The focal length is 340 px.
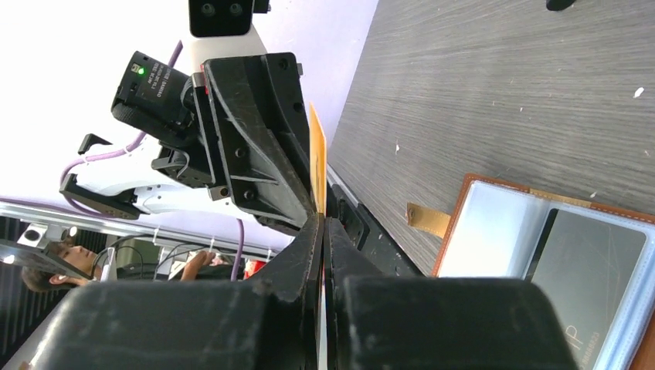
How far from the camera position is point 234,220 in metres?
0.81

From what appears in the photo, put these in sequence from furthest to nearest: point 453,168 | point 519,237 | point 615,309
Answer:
1. point 453,168
2. point 519,237
3. point 615,309

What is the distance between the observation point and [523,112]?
0.26 m

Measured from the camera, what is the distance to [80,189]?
455mm

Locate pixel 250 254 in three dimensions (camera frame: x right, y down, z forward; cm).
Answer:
(-20.1, 17.5, 85.0)

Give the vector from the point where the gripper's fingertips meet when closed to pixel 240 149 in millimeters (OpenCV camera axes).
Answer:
(-56, -41, 74)

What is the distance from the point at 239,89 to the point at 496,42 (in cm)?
24.7

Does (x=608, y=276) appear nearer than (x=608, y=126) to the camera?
Yes

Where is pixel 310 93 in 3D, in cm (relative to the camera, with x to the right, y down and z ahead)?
(-4.4, -21.8, 78.5)

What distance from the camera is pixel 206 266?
139.4cm

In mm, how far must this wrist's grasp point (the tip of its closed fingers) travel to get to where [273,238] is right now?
708

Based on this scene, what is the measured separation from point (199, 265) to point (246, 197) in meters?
1.23

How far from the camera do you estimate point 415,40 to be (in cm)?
47.1

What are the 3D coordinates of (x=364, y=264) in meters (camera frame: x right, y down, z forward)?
(0.009, 0.021, 0.089)

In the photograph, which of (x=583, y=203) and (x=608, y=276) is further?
(x=583, y=203)

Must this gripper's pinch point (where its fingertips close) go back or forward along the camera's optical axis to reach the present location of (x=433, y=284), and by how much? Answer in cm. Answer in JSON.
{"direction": "back", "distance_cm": 11.6}

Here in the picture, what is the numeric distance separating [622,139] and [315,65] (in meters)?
0.66

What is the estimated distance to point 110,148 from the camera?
0.45 metres

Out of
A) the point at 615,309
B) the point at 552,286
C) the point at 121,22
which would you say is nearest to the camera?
the point at 615,309

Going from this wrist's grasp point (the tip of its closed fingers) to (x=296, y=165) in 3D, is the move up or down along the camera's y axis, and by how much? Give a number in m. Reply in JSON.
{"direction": "up", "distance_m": 0.029}

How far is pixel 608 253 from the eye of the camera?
0.17 meters

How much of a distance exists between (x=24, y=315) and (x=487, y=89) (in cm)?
244.4

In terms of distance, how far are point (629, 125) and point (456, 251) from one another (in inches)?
5.34

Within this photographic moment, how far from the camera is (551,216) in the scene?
8.10 inches

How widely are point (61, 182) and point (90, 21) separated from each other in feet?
1.22

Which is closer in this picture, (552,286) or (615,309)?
(615,309)

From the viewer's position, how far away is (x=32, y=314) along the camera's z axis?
1795mm
